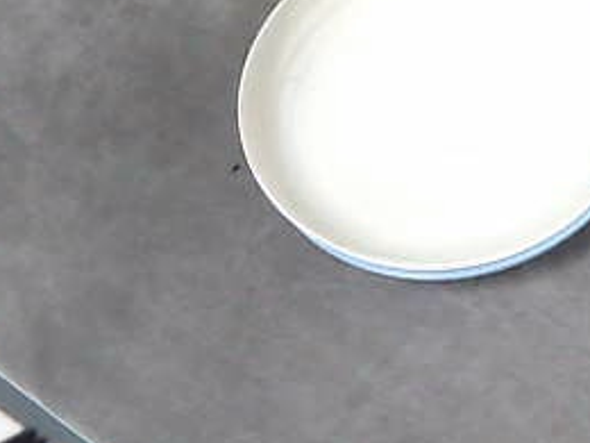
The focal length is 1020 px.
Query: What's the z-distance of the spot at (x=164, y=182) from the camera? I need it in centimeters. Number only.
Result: 55.8
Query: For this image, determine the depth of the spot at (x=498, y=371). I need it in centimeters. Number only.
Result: 44.5
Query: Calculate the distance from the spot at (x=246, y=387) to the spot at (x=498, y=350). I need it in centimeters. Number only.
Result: 12.0
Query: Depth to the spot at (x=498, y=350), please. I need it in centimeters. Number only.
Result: 44.9
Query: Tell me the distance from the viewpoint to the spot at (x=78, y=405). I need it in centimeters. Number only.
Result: 51.1
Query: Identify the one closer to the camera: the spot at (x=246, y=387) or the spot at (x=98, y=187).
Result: spot at (x=246, y=387)
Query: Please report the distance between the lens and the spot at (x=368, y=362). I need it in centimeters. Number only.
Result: 46.9
